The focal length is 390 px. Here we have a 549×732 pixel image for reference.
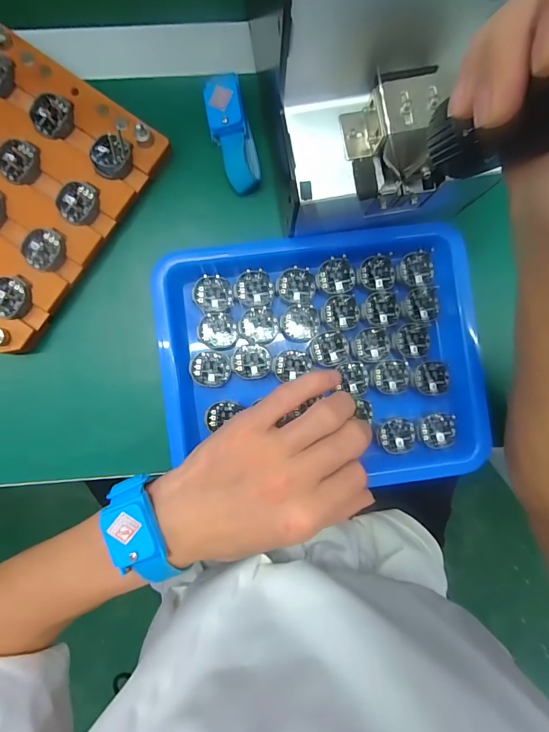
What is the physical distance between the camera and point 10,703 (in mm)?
209

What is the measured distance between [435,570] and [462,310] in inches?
12.78

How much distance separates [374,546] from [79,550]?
316mm

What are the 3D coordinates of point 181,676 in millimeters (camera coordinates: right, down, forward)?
(-60, 202, 252)

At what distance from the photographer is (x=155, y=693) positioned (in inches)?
9.23

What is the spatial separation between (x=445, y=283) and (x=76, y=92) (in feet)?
0.966

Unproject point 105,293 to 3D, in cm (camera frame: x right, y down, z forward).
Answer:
(-12.6, -5.4, 29.0)

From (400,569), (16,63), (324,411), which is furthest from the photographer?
(400,569)

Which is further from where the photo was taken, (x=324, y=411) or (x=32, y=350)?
(x=32, y=350)

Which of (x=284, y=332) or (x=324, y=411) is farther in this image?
(x=284, y=332)

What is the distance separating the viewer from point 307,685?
24.1cm

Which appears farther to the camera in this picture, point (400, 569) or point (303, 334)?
point (400, 569)

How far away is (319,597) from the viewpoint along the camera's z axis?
1.009 ft

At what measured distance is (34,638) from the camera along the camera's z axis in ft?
0.781

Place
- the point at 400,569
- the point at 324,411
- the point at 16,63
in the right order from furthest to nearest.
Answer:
the point at 400,569
the point at 16,63
the point at 324,411

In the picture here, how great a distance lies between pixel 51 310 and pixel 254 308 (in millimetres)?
142

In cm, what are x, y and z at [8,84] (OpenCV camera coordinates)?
(-18.8, -19.8, 27.4)

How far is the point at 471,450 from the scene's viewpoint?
0.266 m

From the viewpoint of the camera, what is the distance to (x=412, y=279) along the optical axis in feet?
0.918

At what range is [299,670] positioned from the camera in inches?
10.05

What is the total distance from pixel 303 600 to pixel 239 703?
0.088 meters

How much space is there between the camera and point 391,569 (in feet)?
1.342

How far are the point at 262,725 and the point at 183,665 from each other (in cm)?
6.7
